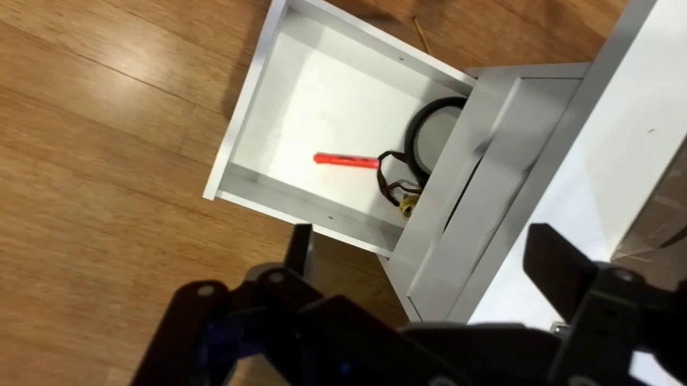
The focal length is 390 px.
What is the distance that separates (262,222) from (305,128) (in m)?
0.478

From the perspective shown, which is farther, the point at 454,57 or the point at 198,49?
the point at 454,57

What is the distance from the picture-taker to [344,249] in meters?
1.174

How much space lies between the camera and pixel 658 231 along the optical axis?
0.351 metres

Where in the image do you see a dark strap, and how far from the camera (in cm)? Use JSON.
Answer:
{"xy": [384, 184], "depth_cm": 74.5}

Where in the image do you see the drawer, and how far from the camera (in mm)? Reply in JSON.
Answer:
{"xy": [322, 118], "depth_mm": 704}

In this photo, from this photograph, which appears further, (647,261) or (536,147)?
(536,147)

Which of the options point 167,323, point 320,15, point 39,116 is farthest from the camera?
point 39,116

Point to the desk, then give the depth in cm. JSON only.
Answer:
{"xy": [601, 193], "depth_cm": 36.5}

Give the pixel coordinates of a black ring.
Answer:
(413,140)

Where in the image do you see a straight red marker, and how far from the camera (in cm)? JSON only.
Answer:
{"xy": [346, 160], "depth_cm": 72.5}

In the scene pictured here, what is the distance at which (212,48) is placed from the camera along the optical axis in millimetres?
952

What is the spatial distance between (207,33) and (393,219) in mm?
629

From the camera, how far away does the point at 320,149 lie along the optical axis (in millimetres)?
720

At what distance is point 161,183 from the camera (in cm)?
103.4

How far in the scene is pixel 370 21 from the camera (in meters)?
0.984

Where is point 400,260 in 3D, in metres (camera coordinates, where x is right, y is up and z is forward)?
(0.084, -0.103, 0.616)

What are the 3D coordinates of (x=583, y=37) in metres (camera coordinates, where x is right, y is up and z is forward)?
(0.647, 0.434, 1.080)

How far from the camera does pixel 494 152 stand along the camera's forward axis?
1.576 feet

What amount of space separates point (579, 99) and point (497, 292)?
195mm

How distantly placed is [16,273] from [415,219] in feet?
3.570

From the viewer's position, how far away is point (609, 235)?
37.9 cm
